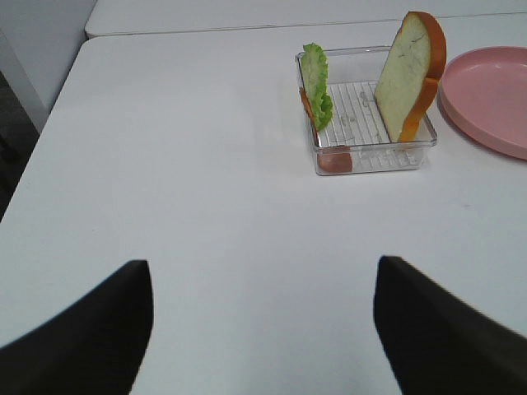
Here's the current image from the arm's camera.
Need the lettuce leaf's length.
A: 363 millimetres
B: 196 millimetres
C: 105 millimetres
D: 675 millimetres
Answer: C: 105 millimetres
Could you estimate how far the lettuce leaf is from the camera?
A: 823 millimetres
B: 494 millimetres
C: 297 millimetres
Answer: B: 494 millimetres
